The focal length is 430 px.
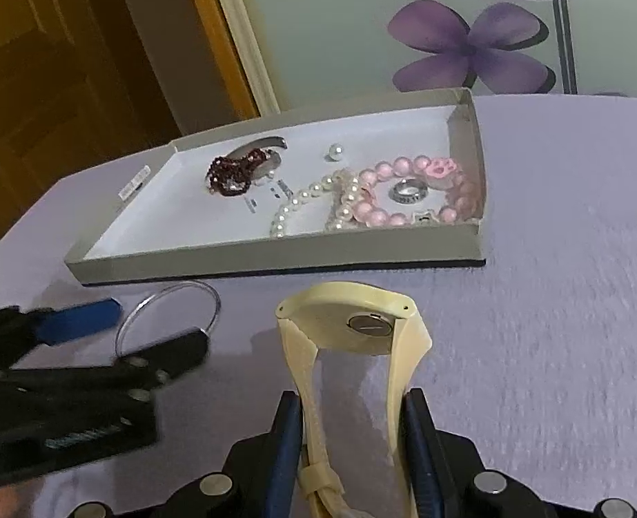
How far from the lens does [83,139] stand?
1.416 metres

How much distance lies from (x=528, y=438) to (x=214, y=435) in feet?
0.423

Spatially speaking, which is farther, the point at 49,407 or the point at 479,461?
the point at 49,407

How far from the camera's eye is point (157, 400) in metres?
0.195

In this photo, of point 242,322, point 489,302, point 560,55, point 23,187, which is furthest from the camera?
point 23,187

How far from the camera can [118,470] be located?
0.551ft

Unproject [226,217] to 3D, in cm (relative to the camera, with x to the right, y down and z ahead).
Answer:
(-6.9, -3.1, 31.0)

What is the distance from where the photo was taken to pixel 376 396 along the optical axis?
16.4cm

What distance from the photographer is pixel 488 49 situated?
61.3cm

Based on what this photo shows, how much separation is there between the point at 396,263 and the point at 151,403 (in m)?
0.140

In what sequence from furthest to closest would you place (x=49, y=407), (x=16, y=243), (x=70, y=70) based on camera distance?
1. (x=70, y=70)
2. (x=16, y=243)
3. (x=49, y=407)

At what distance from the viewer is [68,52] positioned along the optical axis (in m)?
1.293

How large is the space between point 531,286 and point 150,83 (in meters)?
1.995

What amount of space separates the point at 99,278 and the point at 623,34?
796 millimetres

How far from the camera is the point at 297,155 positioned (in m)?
0.353

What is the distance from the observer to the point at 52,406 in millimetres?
109

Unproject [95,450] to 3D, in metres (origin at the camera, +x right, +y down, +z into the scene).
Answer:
(-0.074, 0.060, 0.115)

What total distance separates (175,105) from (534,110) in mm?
2053

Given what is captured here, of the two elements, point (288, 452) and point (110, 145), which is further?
point (110, 145)

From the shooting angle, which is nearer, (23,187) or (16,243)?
(16,243)

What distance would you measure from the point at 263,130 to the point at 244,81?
1.456 ft

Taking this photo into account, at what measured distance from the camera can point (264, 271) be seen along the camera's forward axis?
0.809ft

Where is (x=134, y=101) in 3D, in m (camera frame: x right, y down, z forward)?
(-0.813, -0.700, 1.664)
